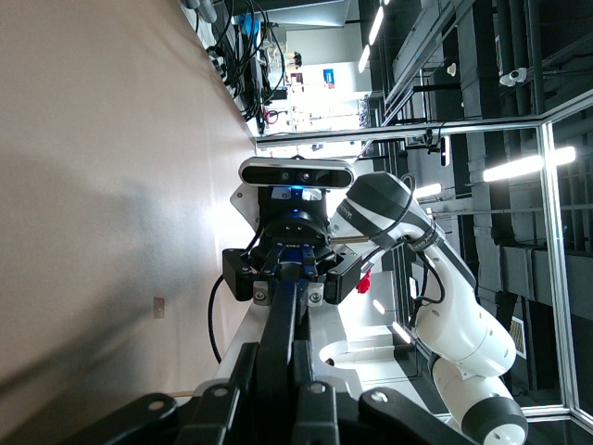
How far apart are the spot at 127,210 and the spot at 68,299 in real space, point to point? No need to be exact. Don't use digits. One hundred twenty-one millimetres
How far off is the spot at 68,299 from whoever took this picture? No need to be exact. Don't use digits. Two hundred fifty-six millimetres
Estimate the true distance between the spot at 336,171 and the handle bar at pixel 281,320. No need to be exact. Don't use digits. One hundred ninety-eight millimetres
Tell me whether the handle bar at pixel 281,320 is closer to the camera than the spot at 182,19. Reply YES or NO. YES
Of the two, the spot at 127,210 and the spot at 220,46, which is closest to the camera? The spot at 127,210
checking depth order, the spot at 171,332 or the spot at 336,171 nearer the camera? The spot at 336,171
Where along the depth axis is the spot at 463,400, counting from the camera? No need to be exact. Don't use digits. Five hundred eighty-one millimetres
